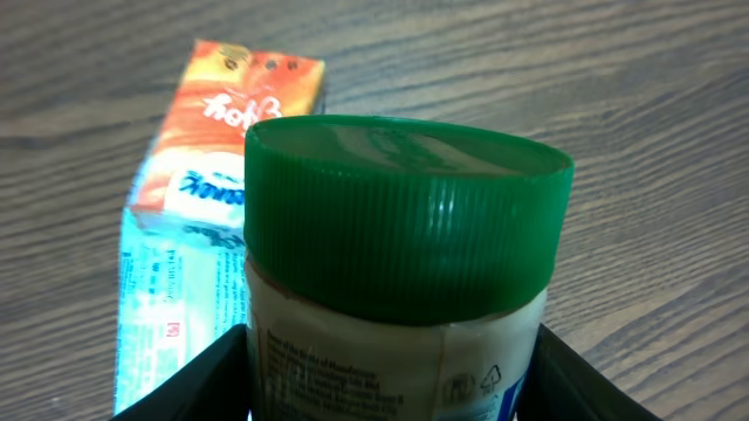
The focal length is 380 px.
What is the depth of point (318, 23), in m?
0.171
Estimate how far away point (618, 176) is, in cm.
17.9
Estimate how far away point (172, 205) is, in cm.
13.0
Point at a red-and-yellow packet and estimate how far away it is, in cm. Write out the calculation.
Location: (246, 87)
Endpoints: (187, 230), (265, 52)
Size in pixels = sqrt((265 - 187)**2 + (230 - 52)**2) = 194 px
Physical size ~ 7.3 cm
Distance from the camera = focal length * physical size / size in pixels = 380 * 7.3 / 194 = 14.3 cm
